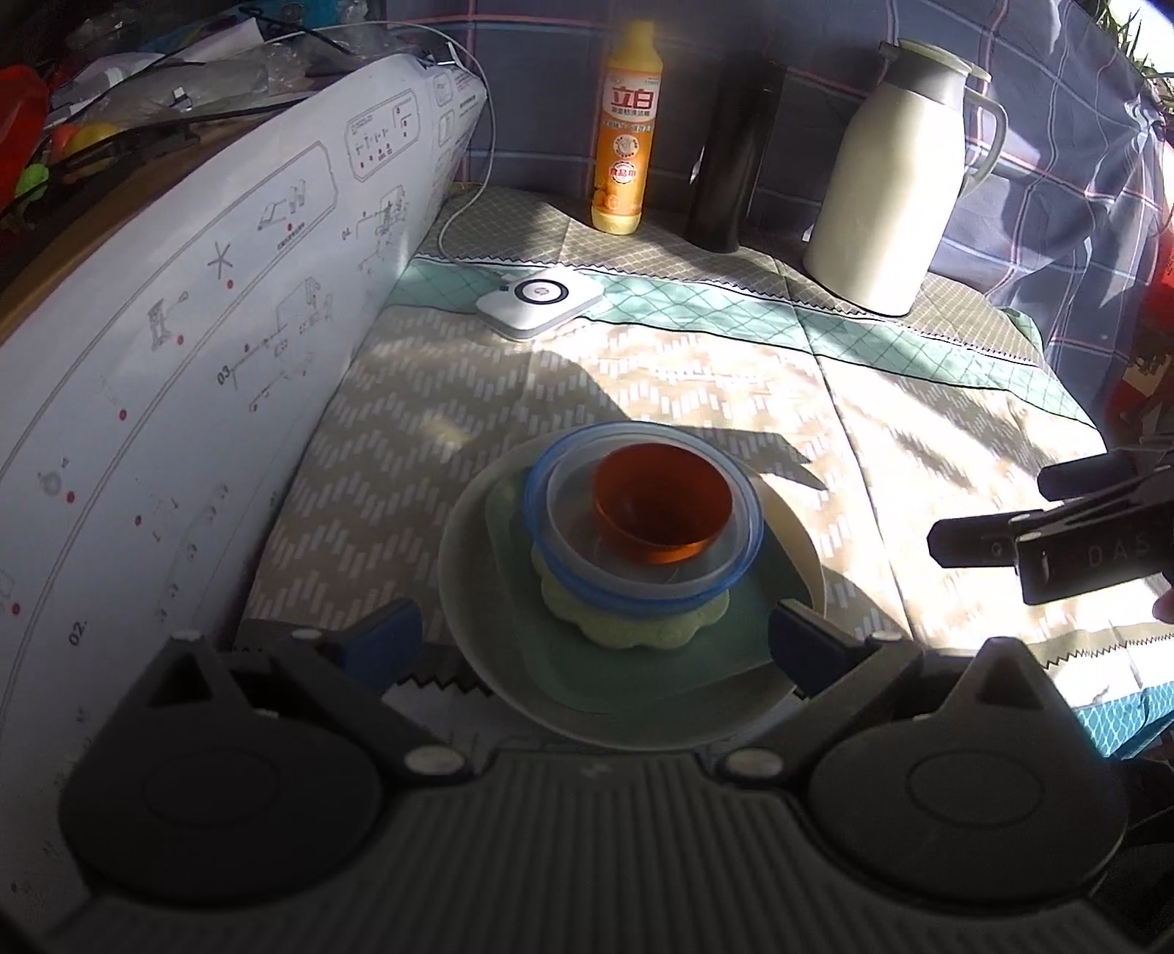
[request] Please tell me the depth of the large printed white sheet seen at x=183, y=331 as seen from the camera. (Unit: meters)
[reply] 0.178m
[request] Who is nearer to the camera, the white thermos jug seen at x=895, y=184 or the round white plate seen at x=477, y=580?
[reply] The round white plate
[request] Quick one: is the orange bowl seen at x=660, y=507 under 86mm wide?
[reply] Yes
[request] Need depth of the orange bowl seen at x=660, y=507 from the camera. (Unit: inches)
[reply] 10.6in
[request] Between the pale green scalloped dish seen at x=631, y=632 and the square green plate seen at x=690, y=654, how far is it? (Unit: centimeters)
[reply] 3.2cm
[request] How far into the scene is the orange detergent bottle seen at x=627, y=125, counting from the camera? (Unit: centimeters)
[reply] 46.8cm
